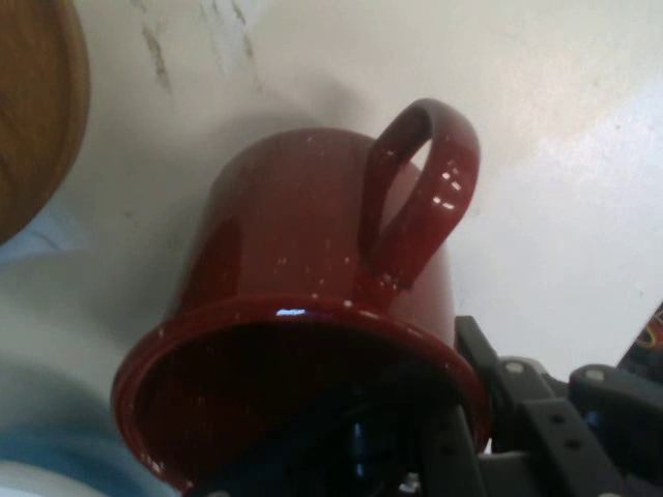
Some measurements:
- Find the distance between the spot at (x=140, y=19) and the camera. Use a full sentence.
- The spot at (x=140, y=19) lies at roughly 23.6 cm from the camera.
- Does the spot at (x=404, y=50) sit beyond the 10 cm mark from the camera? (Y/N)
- Y.
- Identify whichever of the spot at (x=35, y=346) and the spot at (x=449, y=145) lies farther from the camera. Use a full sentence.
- Between the spot at (x=449, y=145) and the spot at (x=35, y=346), the one that lies farther from the camera is the spot at (x=35, y=346).
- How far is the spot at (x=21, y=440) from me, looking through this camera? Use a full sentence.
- From the viewpoint of this photo, the spot at (x=21, y=440) is 27.2 cm away.
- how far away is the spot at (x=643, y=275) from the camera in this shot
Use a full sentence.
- Seen from the camera, the spot at (x=643, y=275) lies at a depth of 26.8 cm.
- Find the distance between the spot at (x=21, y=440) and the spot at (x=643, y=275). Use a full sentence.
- The spot at (x=21, y=440) and the spot at (x=643, y=275) sit about 27.5 cm from each other.
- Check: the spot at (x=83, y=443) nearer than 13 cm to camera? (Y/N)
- N.
